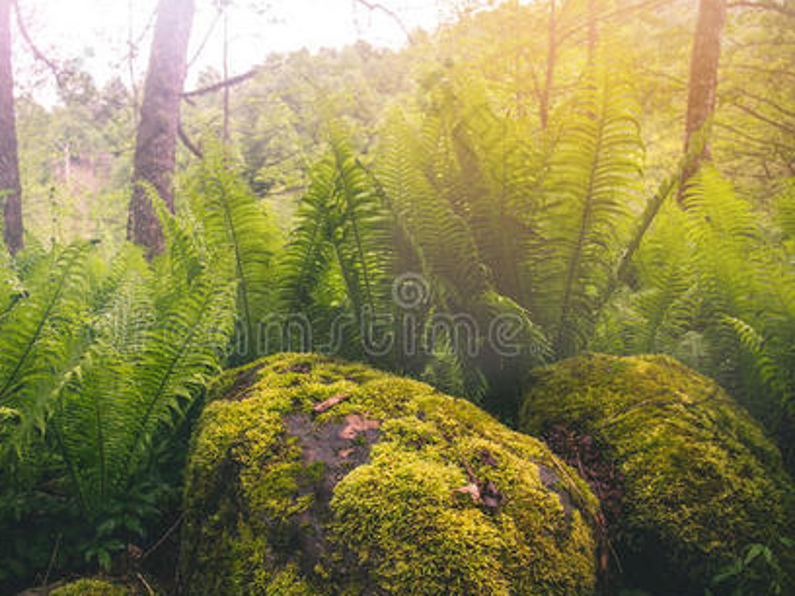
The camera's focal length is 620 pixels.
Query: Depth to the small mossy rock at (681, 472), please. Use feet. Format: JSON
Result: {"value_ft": 4.6}
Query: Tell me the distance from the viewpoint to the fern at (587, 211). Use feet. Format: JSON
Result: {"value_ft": 5.9}
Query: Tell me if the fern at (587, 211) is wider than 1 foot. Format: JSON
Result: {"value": false}
